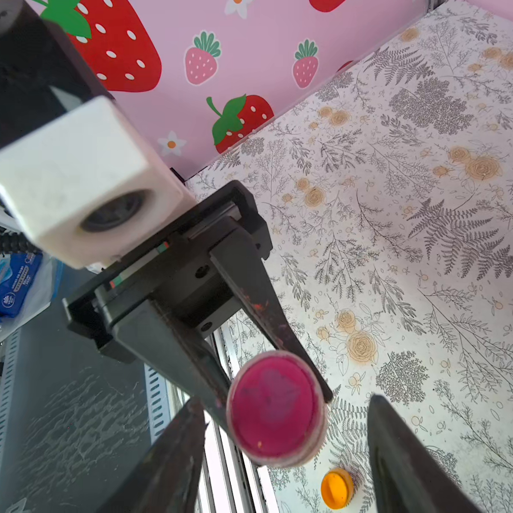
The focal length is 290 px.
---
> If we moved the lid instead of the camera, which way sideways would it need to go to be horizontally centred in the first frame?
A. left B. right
A. left
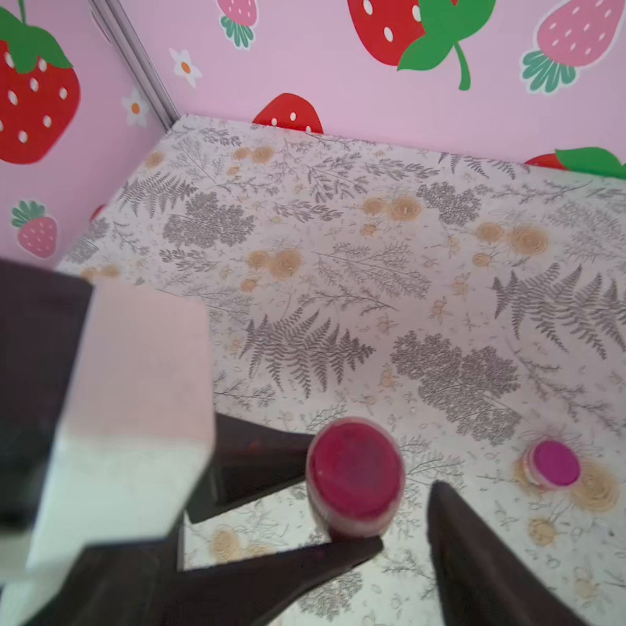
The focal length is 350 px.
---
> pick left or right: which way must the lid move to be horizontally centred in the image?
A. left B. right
A. left
